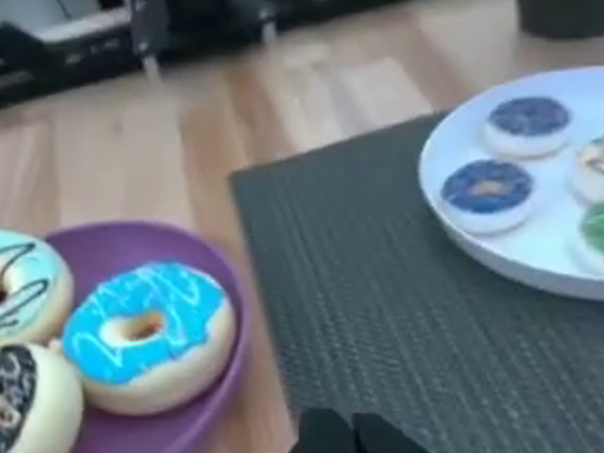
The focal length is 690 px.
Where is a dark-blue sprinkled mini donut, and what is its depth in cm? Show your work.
Pixel: (527, 116)
Endpoints: (489, 116), (569, 116)
Apparent span = 569 - 489 = 80 px
True span ≈ 4.5 cm
Distance = focal length · true span / apparent span = 690 · 4.5 / 80 = 38.8 cm
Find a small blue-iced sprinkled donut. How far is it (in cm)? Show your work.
Pixel: (148, 336)
Endpoints: (82, 375), (227, 297)
Apparent span = √((227 - 82)² + (375 - 297)²) = 165 px
True span ≈ 7.3 cm
Distance = focal length · true span / apparent span = 690 · 7.3 / 165 = 30.5 cm
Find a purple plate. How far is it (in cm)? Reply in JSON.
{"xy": [129, 449], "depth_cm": 30.0}
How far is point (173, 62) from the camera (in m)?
0.594
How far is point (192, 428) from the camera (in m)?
0.284
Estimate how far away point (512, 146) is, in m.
0.393
